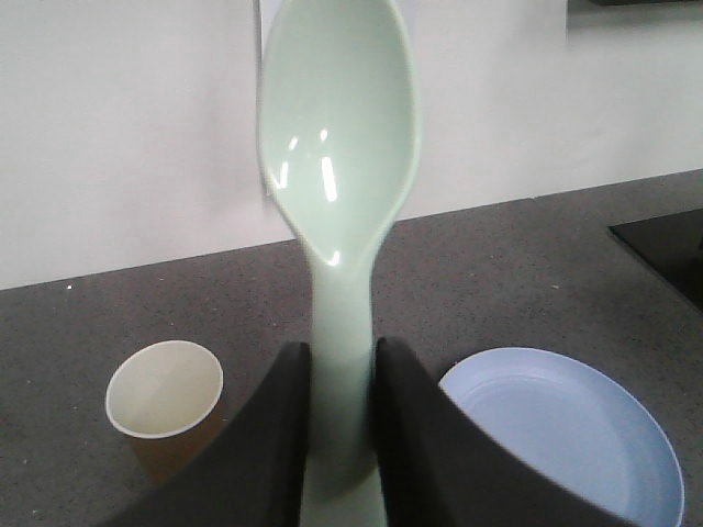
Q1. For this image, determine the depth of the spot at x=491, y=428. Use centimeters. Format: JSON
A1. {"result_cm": 52.9}

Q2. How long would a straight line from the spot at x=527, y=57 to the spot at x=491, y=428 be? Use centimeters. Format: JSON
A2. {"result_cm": 47.0}

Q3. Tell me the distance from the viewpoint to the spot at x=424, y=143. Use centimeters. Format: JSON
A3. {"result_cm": 74.5}

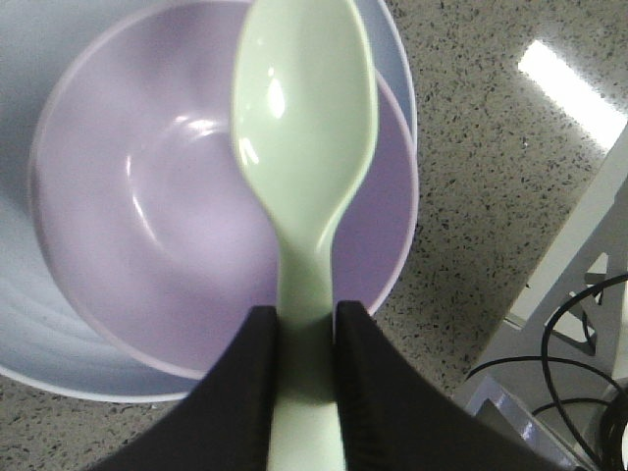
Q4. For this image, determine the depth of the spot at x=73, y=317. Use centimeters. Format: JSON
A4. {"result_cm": 19.0}

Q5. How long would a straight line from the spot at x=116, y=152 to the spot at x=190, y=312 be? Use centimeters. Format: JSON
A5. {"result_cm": 6.9}

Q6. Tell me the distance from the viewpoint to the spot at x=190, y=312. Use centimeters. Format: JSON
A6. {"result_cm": 19.4}

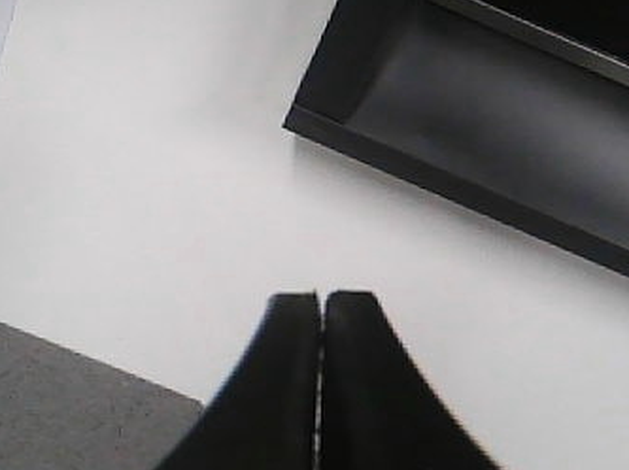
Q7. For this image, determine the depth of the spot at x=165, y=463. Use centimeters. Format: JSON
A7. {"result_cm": 7.9}

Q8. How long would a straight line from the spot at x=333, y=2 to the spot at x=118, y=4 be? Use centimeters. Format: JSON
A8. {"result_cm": 15.0}

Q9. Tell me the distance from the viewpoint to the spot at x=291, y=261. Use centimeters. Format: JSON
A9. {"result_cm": 71.7}

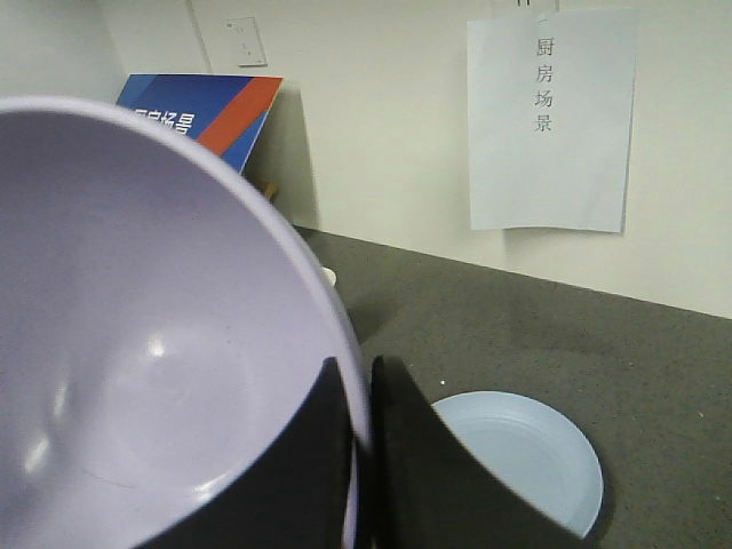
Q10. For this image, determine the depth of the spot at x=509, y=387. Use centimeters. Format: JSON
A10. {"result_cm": 72.5}

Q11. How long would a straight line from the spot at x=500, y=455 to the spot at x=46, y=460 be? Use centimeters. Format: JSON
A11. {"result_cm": 53.7}

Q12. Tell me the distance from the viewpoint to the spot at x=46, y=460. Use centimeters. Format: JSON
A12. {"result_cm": 17.4}

